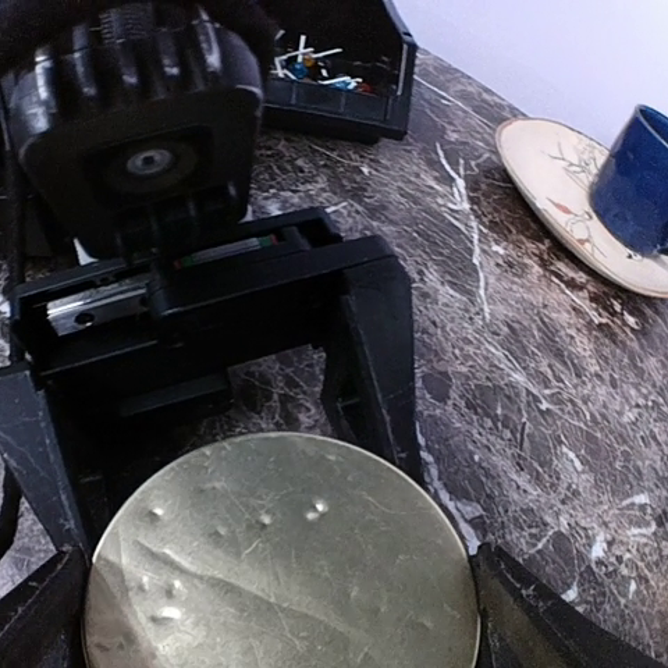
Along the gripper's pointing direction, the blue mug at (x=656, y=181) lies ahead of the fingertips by 19.8cm.
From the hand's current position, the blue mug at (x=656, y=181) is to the right.
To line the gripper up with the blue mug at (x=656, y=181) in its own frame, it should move 25.3cm to the right and 7.7cm up.
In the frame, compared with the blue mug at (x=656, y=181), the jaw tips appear lower.
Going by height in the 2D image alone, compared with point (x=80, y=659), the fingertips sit higher.
